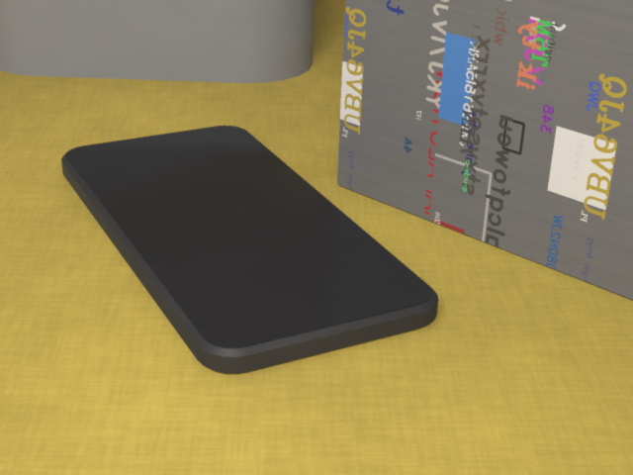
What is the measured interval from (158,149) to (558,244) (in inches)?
5.92

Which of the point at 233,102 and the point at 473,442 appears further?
the point at 233,102

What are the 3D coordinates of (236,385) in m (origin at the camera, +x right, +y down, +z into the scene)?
(-0.021, 0.038, 0.284)

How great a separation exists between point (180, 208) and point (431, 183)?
8.4cm

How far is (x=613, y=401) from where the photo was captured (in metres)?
0.283

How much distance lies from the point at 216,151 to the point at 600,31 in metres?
0.152

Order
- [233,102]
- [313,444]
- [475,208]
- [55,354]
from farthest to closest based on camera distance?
[233,102] > [475,208] > [55,354] > [313,444]

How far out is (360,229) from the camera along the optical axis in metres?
0.349

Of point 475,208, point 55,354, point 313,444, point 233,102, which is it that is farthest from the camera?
point 233,102

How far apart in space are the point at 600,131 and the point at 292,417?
12.5cm

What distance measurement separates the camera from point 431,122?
35.8 cm

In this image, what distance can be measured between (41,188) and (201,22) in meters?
0.131

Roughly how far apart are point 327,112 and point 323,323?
18.5 centimetres

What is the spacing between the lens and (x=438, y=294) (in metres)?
0.330

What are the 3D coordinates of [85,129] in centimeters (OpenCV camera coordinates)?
(-9.3, -4.4, 43.9)

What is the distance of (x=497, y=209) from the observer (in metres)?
0.352

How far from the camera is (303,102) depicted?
0.475 meters

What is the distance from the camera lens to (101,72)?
49.3 centimetres

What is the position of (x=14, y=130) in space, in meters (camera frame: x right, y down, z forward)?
(-0.120, -0.043, 0.436)

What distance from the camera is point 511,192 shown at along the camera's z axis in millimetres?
346

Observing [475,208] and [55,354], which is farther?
[475,208]

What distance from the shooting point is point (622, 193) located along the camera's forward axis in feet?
1.048

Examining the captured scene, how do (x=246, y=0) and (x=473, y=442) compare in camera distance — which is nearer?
(x=473, y=442)
